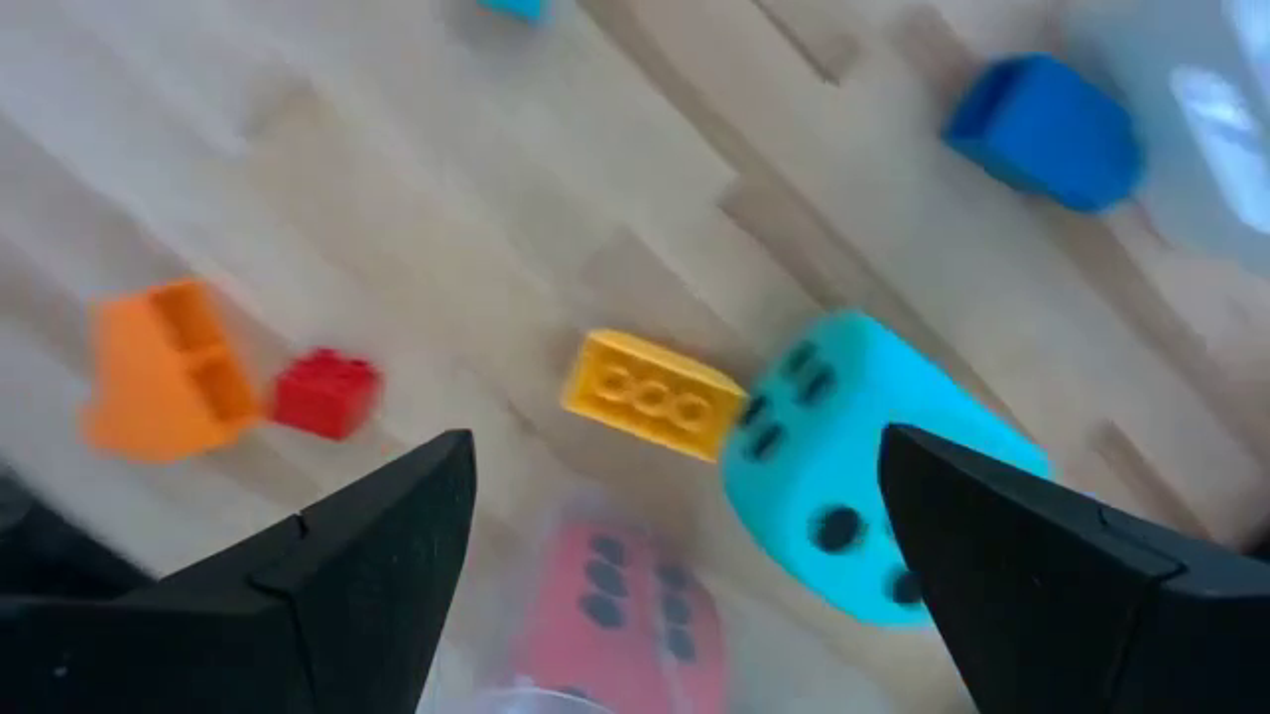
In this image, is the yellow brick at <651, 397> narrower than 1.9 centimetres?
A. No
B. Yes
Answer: A. No
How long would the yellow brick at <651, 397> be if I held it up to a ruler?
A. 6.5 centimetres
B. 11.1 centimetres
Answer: A. 6.5 centimetres
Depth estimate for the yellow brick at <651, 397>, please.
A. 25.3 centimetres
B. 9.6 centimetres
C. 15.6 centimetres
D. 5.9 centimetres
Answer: A. 25.3 centimetres
